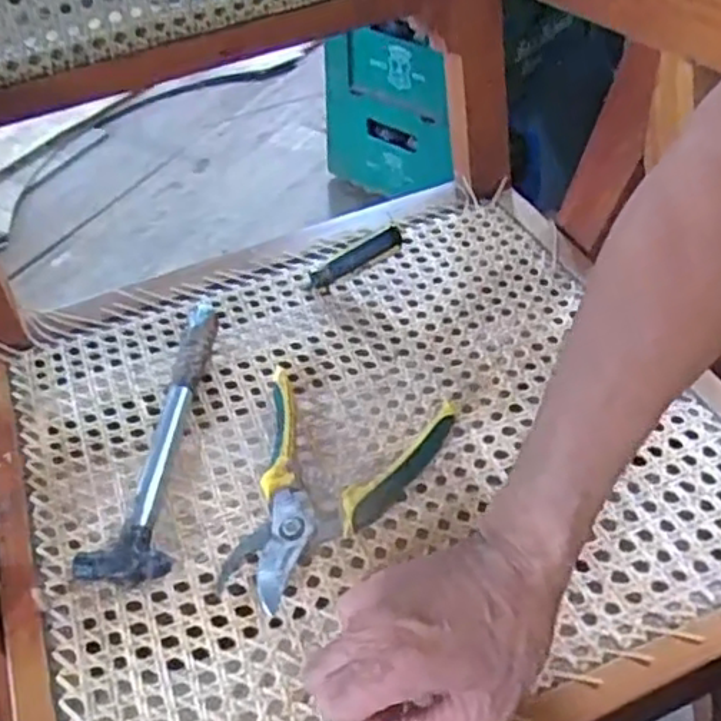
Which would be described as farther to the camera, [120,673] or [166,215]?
[166,215]

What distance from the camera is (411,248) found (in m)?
0.714

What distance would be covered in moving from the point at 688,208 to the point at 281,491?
30.3 cm

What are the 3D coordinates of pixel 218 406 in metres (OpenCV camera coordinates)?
(-0.107, 0.035, 0.606)

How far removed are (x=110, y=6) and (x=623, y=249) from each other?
397mm

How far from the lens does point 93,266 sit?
150.1 cm

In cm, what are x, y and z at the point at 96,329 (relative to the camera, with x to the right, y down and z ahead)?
(-22.2, -2.6, 67.3)

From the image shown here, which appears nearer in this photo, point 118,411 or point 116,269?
point 118,411

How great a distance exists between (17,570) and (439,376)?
319mm

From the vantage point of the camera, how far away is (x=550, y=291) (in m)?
0.662

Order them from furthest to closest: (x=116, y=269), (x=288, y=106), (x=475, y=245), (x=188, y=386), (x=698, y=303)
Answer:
(x=288, y=106)
(x=116, y=269)
(x=475, y=245)
(x=188, y=386)
(x=698, y=303)

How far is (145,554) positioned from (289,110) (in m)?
1.388

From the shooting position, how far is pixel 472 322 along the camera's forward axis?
64.2 cm

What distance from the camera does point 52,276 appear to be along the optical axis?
4.835ft

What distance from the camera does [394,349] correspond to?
2.074 feet

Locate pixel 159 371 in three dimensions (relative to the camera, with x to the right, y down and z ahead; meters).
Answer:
(-0.159, 0.008, 0.635)

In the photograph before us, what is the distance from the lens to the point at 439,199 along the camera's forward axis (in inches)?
29.78

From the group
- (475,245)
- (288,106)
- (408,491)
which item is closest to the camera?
(408,491)

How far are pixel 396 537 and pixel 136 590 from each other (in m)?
0.166

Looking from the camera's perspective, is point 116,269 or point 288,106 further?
point 288,106

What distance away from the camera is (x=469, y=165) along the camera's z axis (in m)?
0.725

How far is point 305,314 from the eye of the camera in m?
0.668

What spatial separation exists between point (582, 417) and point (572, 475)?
29 mm
